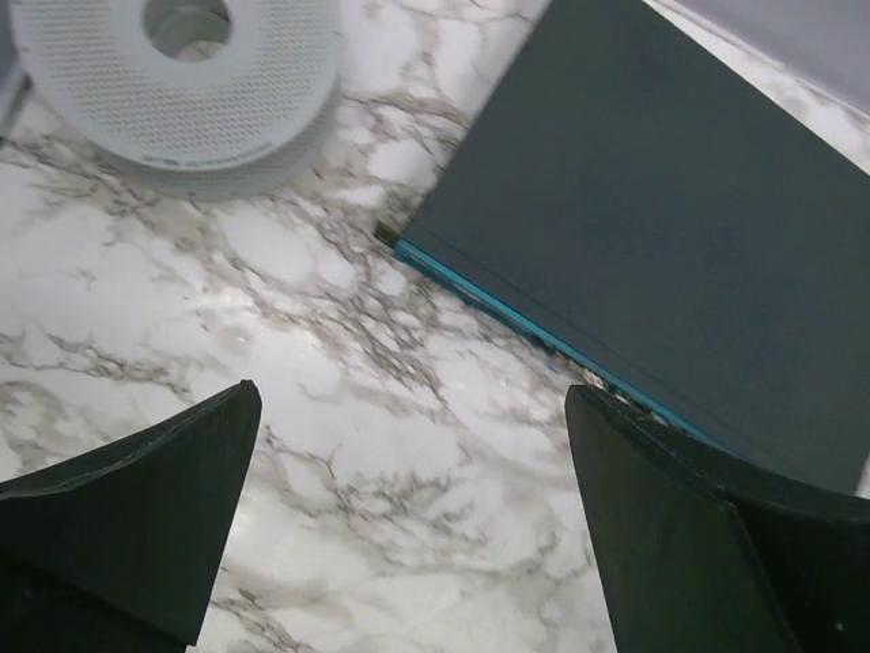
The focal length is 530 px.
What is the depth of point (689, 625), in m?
0.084
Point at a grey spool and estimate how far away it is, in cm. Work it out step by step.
Location: (224, 125)
Endpoints: (48, 99), (337, 99)
Apparent span = 337 - 48 = 289 px
True span: about 19.3 cm
Distance from the camera = focal length * true span / apparent span = 530 * 19.3 / 289 = 35.4 cm
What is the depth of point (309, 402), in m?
0.406
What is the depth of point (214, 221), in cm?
40.1
